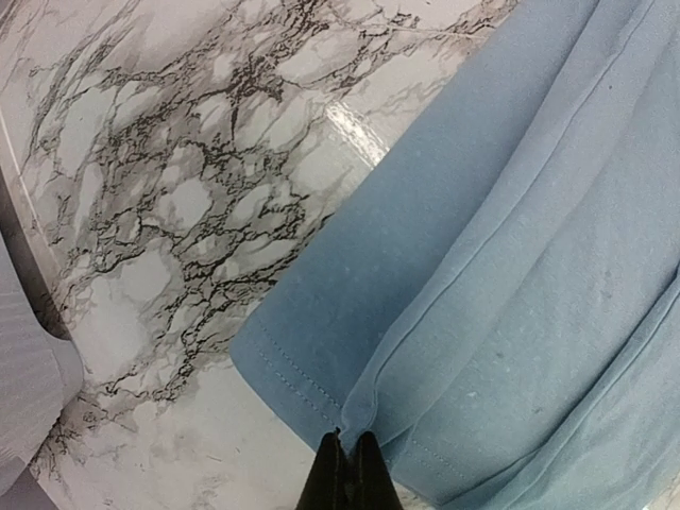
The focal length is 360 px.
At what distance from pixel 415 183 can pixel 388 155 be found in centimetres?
1.6

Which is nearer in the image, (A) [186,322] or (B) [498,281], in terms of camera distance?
(B) [498,281]

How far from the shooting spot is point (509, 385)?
0.14 metres

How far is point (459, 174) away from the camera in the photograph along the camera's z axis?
0.444 ft

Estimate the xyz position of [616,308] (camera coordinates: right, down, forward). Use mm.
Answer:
(120, 21, 128)

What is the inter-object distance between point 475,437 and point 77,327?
0.724 feet

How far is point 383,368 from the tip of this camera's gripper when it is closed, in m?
0.04

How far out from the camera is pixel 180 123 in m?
0.15

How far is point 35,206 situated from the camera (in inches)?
6.65

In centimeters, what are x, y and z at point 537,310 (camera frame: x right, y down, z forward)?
(7.9, 2.0, 13.3)

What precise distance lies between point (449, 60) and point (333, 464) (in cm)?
15.7

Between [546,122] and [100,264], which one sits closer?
[546,122]

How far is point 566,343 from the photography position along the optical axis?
132 millimetres

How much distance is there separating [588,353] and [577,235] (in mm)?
52

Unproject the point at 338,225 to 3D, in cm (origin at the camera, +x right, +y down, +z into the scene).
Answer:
(-0.3, -1.5, 14.5)

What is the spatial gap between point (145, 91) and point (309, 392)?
6.77 inches

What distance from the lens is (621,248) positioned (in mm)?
126

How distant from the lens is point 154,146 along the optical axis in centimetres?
15.5

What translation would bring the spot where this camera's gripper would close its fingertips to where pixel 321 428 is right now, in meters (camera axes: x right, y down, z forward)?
(-0.012, 0.019, 0.051)

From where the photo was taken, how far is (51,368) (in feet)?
0.46

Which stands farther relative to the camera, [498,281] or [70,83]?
[70,83]

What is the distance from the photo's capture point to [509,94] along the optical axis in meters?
0.13

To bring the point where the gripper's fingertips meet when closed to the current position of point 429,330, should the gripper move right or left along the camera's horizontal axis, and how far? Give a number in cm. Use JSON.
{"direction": "right", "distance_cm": 3.1}

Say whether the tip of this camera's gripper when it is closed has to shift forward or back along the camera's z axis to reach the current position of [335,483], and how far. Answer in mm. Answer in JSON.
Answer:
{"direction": "back", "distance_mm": 26}

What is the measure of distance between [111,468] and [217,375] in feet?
0.40
